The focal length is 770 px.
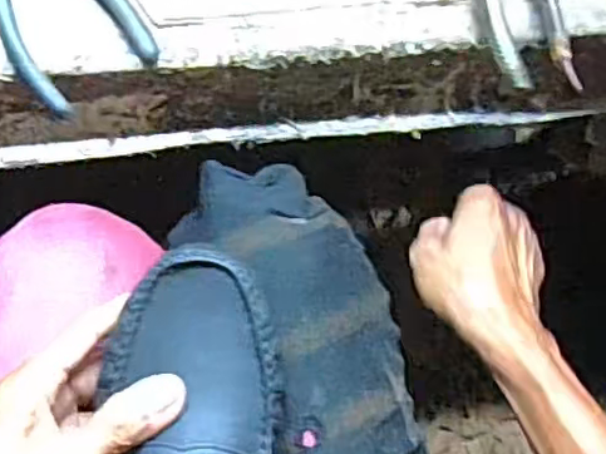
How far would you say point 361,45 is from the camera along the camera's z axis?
17.02 inches

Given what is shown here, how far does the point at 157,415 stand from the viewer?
1.172 ft

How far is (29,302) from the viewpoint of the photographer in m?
0.423

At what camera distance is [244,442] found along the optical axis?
0.370 m

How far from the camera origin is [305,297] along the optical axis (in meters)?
0.416

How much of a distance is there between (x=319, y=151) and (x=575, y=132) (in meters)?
0.431

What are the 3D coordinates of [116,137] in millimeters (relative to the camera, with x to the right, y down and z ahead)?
(-113, -54, 451)

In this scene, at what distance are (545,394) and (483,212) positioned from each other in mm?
130

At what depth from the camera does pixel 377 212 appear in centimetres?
99.7

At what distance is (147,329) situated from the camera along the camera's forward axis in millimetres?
375

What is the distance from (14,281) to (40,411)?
106 mm

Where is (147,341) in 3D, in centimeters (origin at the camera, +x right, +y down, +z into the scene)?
(-7.8, 5.7, 37.6)

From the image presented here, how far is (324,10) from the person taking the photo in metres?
0.430

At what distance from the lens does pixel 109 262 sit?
443mm

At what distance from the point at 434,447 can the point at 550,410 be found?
1.735 ft

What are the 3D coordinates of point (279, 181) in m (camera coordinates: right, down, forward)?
(-0.016, -0.028, 0.468)

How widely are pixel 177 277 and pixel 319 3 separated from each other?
174mm
